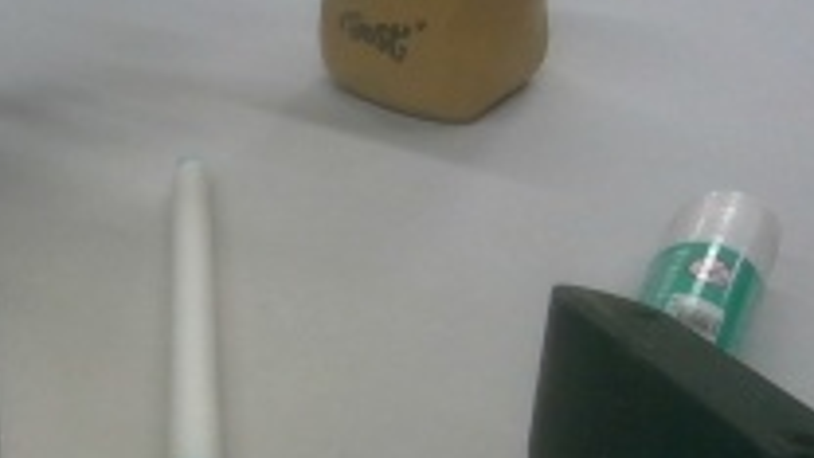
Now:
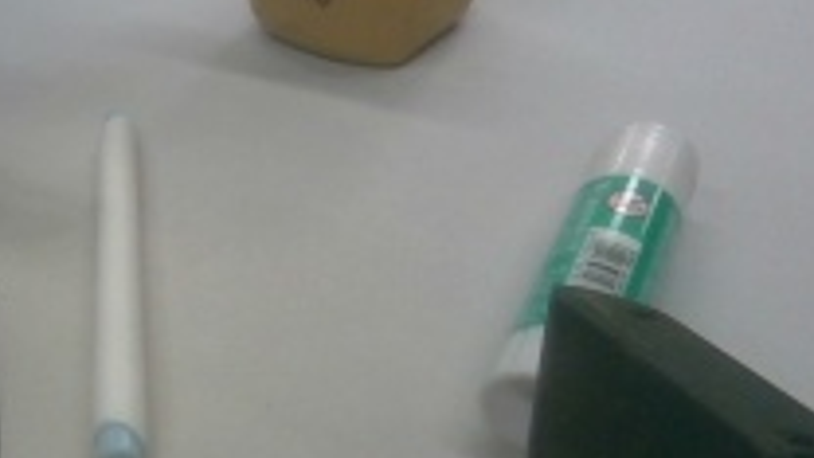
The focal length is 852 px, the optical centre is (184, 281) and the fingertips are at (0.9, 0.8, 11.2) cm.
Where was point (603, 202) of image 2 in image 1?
[684, 268]
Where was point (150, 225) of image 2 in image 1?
[224, 269]
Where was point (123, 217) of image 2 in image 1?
[197, 260]
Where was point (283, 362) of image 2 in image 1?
[356, 410]
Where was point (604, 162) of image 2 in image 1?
[683, 229]
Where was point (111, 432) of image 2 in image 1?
out of view
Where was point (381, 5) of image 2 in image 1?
[455, 63]
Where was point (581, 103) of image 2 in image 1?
[654, 166]
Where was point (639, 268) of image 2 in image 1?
[722, 336]
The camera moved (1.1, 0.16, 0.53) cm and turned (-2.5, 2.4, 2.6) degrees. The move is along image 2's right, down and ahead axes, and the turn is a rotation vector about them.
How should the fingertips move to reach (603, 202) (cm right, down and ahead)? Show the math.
Match in image 1: (684, 268)
Lens distortion: small
Without the rotation = (684, 268) rotated by (2.5, -2.4, -2.6) degrees = (636, 210)
Shift in x = 636 - 603 = 33 px
Pixels from centre = 636 - 184 = 452 px
Depth = (focal length * move right - pixels from centre * move ahead) / shift = (852 * 1.1 - 452 * 0.53) / 33 = (937.2 - 239.56) / 33 = 697.64 / 33 = 21.1 cm
Right of the camera = (x - centre x) * depth / focal length = (603 - 184) * 21.1 / 852 = 10.4 cm
Down from the camera = (y - centre y) * depth / focal length = (202 - 281) * 21.1 / 852 = -2.0 cm
Offset = (right, down, depth) - fingertips = (10.4, -2.0, 21.1) - (0.9, 0.8, 11.2) = (9.5, -2.8, 9.9) cm
Is that point where the fingertips would close? no
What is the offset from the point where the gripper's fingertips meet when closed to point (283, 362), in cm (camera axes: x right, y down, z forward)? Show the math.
Match in image 1: (356, 410)
Lens distortion: small
Without the rotation = (356, 410) rotated by (2.5, -2.4, -2.6) degrees = (323, 364)
Shift in x = 323 - 283 = 40 px
Pixels from centre = 323 - 184 = 139 px
Depth = (focal length * move right - pixels from centre * move ahead) / shift = (852 * 1.1 - 139 * 0.53) / 40 = (937.2 - 73.67) / 40 = 863.53 / 40 = 21.6 cm
Right of the camera = (x - centre x) * depth / focal length = (283 - 184) * 21.6 / 852 = 2.5 cm
Down from the camera = (y - centre y) * depth / focal length = (362 - 281) * 21.6 / 852 = 2.1 cm
Offset = (right, down, depth) - fingertips = (2.5, 2.1, 21.6) - (0.9, 0.8, 11.2) = (1.6, 1.3, 10.4) cm
Is that point where the fingertips would close? no
